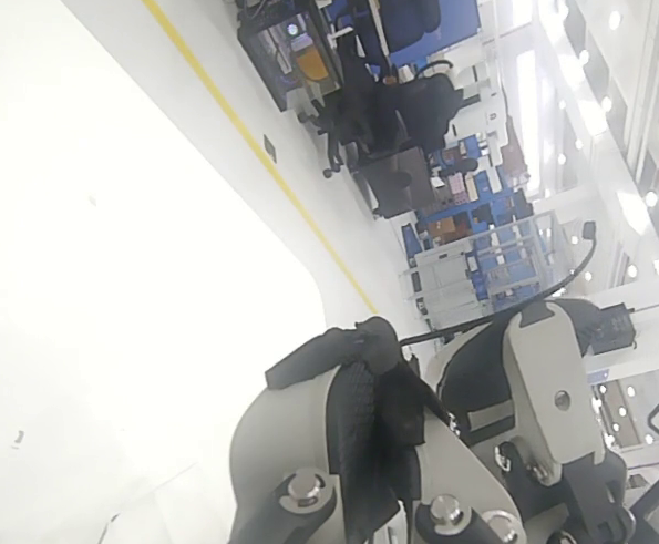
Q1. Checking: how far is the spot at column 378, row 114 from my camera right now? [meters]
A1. 4.07 m

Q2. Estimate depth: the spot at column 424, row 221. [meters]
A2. 5.98 m

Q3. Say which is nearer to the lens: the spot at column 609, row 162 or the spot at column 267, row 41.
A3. The spot at column 267, row 41

